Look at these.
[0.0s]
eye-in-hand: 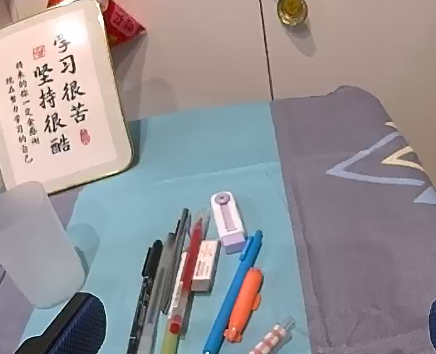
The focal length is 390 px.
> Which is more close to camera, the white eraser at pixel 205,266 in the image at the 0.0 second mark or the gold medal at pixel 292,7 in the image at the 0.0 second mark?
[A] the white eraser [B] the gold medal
[A] the white eraser
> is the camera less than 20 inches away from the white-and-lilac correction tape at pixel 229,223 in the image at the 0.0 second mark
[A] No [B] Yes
[B] Yes
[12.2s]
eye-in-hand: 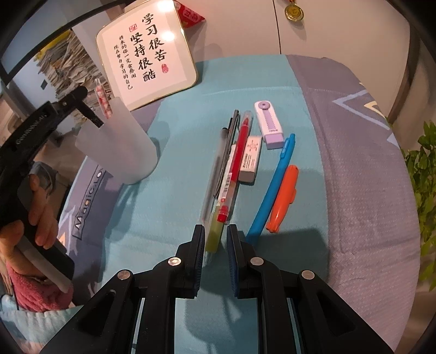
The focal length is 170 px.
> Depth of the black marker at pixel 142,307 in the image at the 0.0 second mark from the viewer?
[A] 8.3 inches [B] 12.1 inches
[B] 12.1 inches
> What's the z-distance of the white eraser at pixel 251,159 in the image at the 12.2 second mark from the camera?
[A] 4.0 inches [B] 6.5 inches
[B] 6.5 inches
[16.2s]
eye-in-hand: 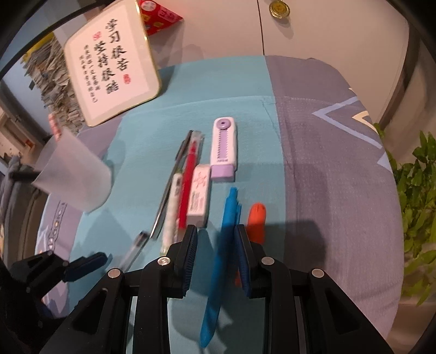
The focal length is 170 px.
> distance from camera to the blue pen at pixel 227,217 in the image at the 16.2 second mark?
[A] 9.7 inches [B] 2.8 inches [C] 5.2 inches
[C] 5.2 inches
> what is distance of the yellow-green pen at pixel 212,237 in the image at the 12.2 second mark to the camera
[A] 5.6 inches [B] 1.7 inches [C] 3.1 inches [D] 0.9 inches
[A] 5.6 inches
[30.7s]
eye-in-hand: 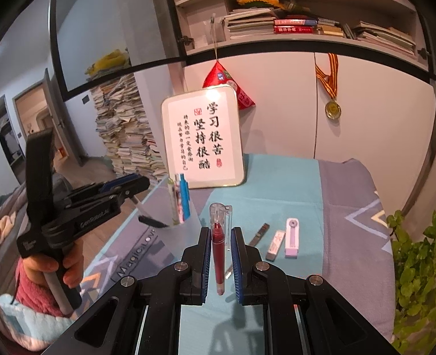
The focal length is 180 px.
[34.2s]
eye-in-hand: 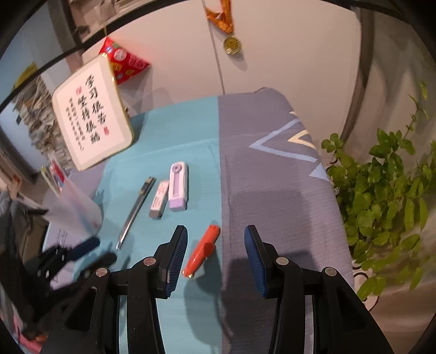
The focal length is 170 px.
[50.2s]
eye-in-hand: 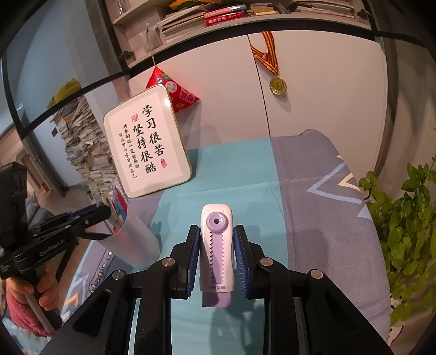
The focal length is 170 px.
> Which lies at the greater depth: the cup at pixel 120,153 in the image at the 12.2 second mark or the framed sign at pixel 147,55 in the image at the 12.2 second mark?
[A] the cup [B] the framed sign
[B] the framed sign
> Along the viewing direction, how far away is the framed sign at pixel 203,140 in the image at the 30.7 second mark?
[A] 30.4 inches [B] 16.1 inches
[B] 16.1 inches
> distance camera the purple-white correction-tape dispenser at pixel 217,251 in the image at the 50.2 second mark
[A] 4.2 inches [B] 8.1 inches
[A] 4.2 inches
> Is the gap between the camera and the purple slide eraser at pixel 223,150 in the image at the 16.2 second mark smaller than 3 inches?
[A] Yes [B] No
[B] No
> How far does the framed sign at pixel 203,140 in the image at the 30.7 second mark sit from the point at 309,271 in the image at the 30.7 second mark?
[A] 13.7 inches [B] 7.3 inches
[A] 13.7 inches
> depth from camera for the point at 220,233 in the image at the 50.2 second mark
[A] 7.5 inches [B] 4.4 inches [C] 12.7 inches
[B] 4.4 inches
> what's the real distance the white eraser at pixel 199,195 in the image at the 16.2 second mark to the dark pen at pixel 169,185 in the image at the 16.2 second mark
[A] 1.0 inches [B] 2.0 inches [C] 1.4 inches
[C] 1.4 inches
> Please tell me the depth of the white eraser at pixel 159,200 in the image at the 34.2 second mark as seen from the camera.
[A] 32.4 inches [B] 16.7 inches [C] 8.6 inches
[C] 8.6 inches
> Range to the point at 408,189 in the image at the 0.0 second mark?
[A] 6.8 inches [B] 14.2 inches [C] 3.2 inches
[B] 14.2 inches
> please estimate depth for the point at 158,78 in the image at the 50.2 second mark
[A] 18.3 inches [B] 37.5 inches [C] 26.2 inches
[A] 18.3 inches
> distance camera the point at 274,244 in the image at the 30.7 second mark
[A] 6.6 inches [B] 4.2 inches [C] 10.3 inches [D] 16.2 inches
[C] 10.3 inches
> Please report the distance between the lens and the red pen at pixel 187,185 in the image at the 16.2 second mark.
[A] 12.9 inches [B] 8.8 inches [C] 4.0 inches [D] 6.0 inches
[D] 6.0 inches
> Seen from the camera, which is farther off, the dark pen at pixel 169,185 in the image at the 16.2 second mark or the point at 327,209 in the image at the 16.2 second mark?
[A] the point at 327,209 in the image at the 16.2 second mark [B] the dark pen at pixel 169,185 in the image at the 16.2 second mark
[B] the dark pen at pixel 169,185 in the image at the 16.2 second mark
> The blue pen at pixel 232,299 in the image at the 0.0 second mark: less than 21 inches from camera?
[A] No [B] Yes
[B] Yes
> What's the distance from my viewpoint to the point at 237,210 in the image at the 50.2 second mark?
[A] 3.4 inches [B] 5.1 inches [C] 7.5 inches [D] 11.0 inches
[D] 11.0 inches
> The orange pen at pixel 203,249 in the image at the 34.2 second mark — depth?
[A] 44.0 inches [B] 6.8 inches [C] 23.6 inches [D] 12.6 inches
[B] 6.8 inches
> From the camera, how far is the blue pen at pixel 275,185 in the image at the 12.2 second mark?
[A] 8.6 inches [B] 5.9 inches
[B] 5.9 inches
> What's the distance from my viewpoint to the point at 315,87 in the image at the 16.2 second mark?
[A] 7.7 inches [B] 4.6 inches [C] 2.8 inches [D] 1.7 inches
[A] 7.7 inches
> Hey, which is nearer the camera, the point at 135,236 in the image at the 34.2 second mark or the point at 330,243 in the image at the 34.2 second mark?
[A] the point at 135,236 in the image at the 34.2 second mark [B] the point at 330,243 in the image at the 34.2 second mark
[B] the point at 330,243 in the image at the 34.2 second mark
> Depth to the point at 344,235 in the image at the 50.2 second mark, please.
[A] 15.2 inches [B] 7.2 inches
[B] 7.2 inches
